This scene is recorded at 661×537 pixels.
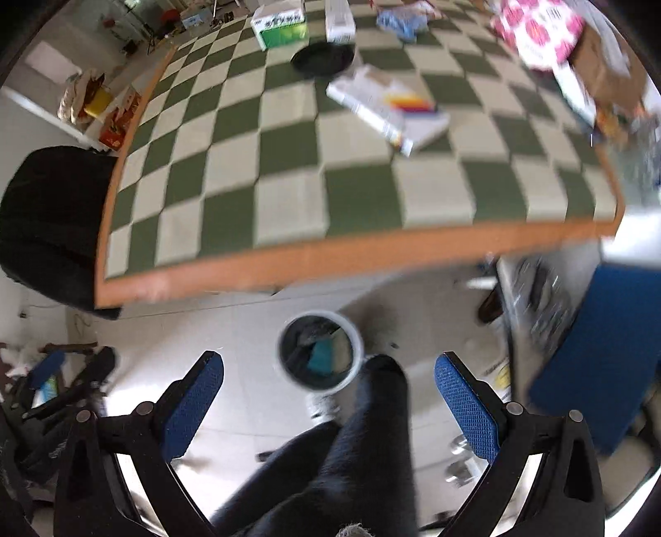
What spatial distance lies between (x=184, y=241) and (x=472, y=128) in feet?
1.23

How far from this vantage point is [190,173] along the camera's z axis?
0.927ft

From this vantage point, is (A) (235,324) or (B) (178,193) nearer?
(B) (178,193)

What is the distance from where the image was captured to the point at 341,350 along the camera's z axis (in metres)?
0.81

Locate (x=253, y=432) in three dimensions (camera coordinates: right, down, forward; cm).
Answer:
(-33.8, 67.4, 95.8)

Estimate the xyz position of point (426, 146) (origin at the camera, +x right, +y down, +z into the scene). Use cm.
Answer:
(10.6, -14.7, 23.5)

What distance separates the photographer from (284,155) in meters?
0.26

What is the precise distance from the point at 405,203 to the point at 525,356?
0.51 metres

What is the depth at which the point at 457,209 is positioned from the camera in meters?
0.22

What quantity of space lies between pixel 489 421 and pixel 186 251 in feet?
1.03

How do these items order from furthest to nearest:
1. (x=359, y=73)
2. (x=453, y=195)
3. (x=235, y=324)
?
(x=235, y=324), (x=359, y=73), (x=453, y=195)

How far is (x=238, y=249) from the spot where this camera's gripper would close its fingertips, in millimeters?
174

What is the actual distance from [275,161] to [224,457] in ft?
4.31

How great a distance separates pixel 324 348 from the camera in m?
0.82

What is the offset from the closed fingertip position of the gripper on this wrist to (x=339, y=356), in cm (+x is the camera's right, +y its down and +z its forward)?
(3.4, 20.7, 67.1)

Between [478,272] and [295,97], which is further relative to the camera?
[478,272]

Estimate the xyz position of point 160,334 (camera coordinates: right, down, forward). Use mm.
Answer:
(-877, 274, 1089)

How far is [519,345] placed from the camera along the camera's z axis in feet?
1.48

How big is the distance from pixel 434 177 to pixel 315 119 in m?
0.15

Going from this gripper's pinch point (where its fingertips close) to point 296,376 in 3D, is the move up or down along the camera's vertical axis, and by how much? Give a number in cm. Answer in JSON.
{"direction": "down", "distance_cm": 24.8}

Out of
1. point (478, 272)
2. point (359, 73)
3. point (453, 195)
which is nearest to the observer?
point (453, 195)

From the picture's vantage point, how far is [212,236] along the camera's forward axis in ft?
0.86

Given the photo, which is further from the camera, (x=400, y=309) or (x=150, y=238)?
(x=400, y=309)

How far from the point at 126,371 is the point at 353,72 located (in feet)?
5.74

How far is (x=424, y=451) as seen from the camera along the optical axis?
0.84m

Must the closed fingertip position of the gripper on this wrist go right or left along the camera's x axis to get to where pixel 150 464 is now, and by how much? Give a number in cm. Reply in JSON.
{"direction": "left", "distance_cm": 5.1}

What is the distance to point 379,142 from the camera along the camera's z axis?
0.798 ft
